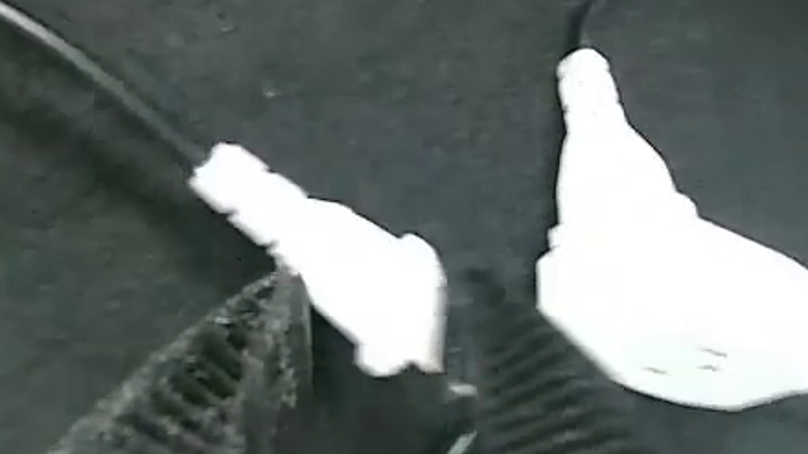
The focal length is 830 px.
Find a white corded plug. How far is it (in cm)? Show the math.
Position in the image: (374, 282)
Edge pixels: (248, 151), (440, 354)
Apparent size = √((440 - 248)² + (354 - 151)²) = 279 px
Real size ≈ 4.3 cm
Distance = focal length × real size / apparent size = 830 × 4.3 / 279 = 12.8 cm
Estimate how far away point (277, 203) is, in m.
0.124
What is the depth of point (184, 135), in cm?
12.8
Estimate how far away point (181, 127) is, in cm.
12.8
